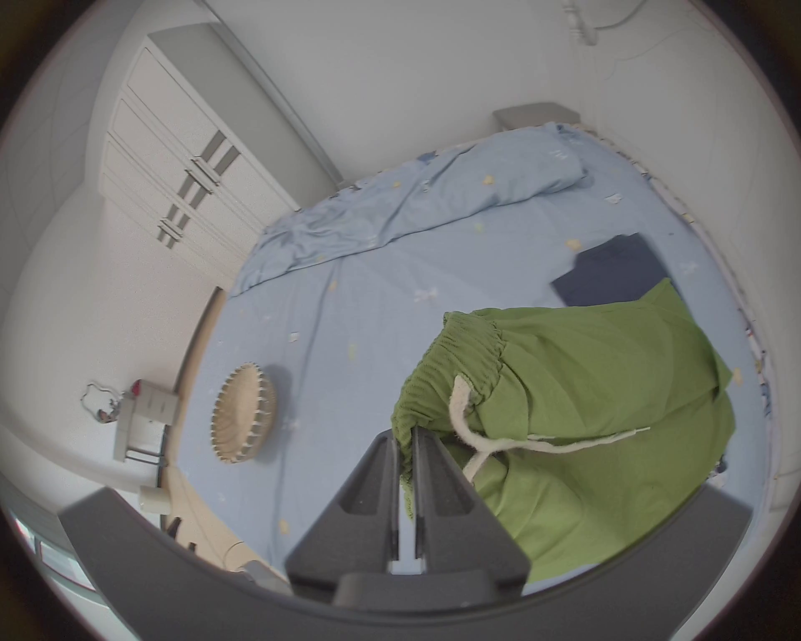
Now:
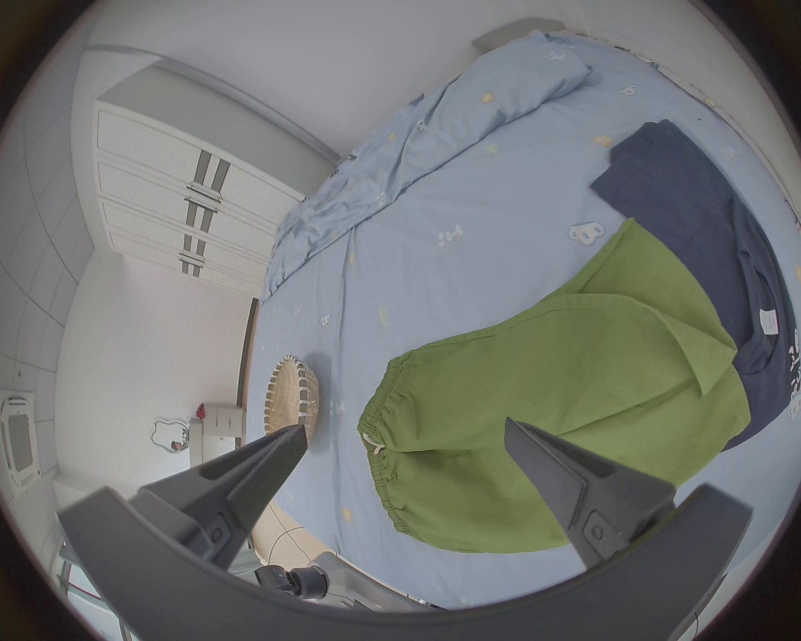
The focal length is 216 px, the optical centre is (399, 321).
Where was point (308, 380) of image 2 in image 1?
[268, 391]
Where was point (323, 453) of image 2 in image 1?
[267, 464]
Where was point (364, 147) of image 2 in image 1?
[369, 185]
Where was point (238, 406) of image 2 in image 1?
[175, 392]
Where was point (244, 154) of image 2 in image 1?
[254, 147]
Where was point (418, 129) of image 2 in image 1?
[421, 189]
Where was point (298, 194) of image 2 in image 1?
[294, 203]
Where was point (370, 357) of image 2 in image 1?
[332, 384]
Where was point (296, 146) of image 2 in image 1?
[306, 155]
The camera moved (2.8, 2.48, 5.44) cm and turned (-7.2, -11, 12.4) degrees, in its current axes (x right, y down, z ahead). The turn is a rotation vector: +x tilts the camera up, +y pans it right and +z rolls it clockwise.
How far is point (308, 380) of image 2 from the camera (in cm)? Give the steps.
Match in image 1: (268, 391)
Lens distortion: too large to triangulate
Depth ≈ 46.9 cm
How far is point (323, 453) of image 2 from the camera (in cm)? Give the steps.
Match in image 1: (267, 464)
Lens distortion: too large to triangulate
Depth ≈ 45.5 cm
